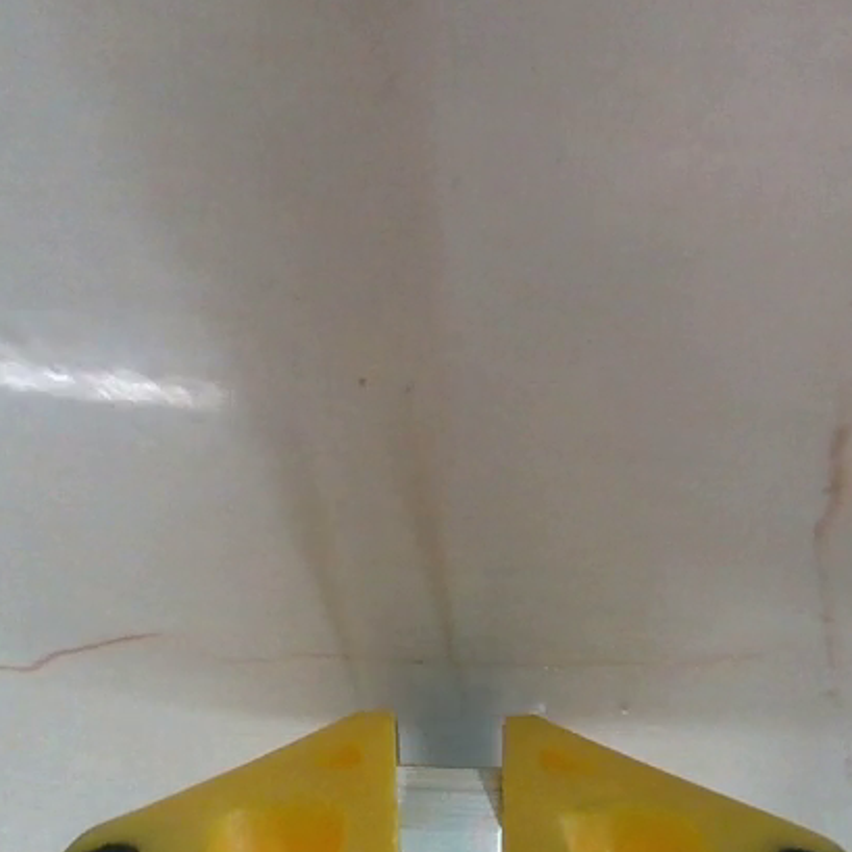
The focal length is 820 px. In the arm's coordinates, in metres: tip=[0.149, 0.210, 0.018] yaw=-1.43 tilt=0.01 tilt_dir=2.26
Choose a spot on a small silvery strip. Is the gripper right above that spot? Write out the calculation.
Small silvery strip: at (448, 825)
Where the gripper would land: (455, 714)
Gap right in the picture ≈ -0.001 m
Gap up in the picture ≈ -0.014 m
Picture right, in the arm's axes = (cos(yaw), sin(yaw)) = (cos(-1.43), sin(-1.43)) = (0.140, -0.990)
Picture up, in the arm's axes = (-sin(yaw), cos(yaw)) = (0.990, 0.140)
Move = gap right × picture right + gap up × picture up = -0.001 × (0.140, -0.990) + (-0.014) × (0.990, 0.140) = (-0.014, -0.001) m
New position = tip + move = (0.149, 0.210) + (-0.014, -0.001) = (0.135, 0.209) m
Distance to move = √((-0.014)² + (-0.001)²) = 0.014 m
Lined up (within 0.02 m)? 0.014 < 0.02, so yes
